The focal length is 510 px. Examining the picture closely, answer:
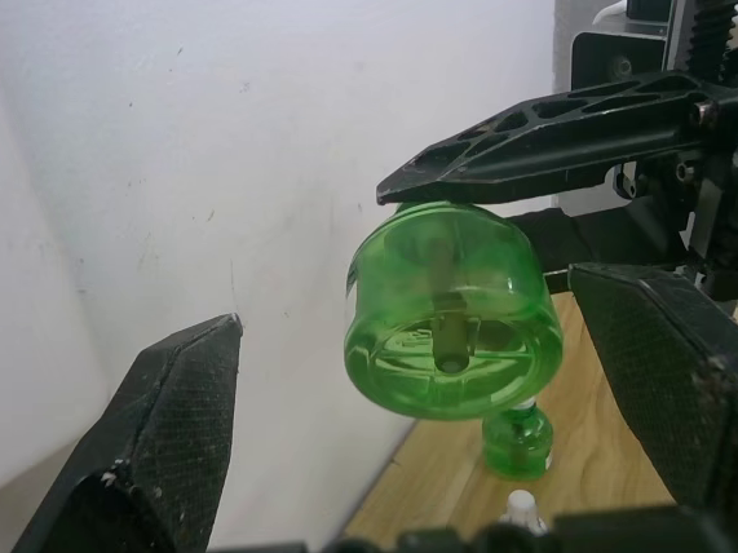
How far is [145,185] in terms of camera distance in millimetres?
220

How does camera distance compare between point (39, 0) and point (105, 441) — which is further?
point (39, 0)

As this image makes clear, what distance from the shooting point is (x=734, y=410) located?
0.196 feet

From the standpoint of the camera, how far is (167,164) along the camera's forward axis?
0.229 metres

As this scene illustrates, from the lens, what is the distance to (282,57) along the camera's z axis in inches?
11.21

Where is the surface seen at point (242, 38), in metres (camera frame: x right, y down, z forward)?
(-0.064, -0.121, 0.255)

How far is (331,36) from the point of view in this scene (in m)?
0.321

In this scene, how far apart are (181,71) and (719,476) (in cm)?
24.0

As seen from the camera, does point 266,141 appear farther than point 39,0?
Yes

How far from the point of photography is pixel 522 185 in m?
0.115

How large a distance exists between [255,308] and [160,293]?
69mm

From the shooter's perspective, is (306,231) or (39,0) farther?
(306,231)

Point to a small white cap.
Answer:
(521, 505)

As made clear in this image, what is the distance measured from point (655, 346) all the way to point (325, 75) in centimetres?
29.1

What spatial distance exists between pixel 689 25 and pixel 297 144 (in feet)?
0.738

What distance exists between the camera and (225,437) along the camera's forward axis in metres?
0.086

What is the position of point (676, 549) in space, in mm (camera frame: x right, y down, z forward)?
(31, 27, 50)

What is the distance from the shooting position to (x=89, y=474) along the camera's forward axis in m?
0.058
